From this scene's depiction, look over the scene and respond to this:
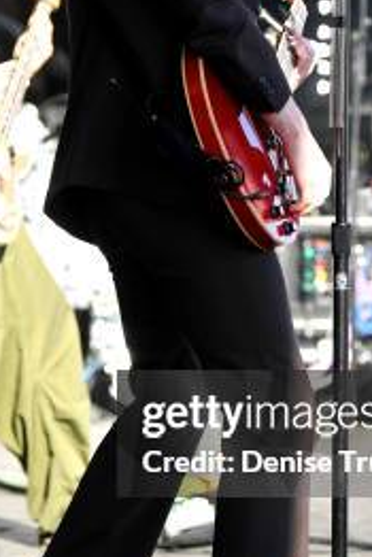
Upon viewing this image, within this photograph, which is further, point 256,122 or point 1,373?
point 1,373

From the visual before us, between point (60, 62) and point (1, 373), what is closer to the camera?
point (1, 373)

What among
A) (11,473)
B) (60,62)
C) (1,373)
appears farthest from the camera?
(60,62)

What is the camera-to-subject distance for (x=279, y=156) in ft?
19.1

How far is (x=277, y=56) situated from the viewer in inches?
233

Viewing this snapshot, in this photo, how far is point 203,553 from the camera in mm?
9172

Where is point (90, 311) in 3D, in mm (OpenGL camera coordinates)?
(-360, -124, -14308)

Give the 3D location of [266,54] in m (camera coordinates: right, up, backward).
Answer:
(0.12, 0.33, -5.67)

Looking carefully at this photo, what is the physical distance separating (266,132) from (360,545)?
3525mm

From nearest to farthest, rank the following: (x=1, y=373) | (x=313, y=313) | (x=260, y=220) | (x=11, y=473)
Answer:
(x=260, y=220) < (x=1, y=373) < (x=11, y=473) < (x=313, y=313)

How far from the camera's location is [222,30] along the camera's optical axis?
18.4 feet

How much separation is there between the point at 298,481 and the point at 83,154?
24.1 inches

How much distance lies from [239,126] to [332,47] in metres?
0.35

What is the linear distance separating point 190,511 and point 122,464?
3.13m

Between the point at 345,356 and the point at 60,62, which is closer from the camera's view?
the point at 345,356

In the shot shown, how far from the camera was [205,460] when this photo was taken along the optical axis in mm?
6134

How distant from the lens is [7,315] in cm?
919

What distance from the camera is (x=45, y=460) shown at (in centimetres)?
895

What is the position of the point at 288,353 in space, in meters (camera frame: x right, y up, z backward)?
(0.16, -0.12, -5.82)

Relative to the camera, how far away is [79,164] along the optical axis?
590 centimetres

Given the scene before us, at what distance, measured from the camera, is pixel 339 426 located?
5.72 metres

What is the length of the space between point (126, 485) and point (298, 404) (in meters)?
0.43

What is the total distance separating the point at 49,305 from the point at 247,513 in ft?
11.9
